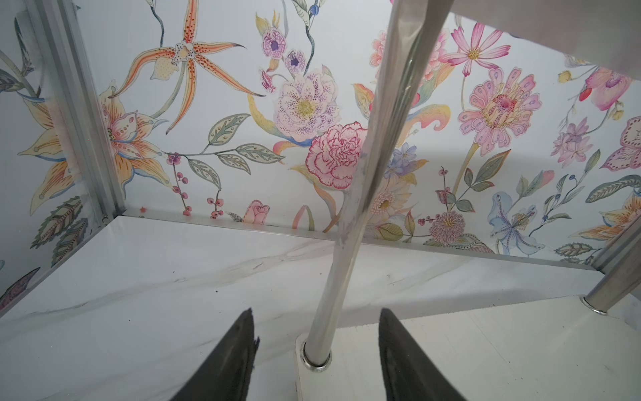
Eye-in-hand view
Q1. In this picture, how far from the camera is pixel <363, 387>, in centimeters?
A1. About 20.7 centimeters.

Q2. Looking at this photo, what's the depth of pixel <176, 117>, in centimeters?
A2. About 39.1 centimeters.

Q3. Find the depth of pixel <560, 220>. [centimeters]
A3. About 56.3 centimeters.

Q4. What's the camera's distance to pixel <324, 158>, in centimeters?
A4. About 44.7 centimeters.

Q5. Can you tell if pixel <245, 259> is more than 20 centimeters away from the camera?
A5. Yes.

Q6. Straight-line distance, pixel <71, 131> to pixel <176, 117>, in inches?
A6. About 5.9 inches.

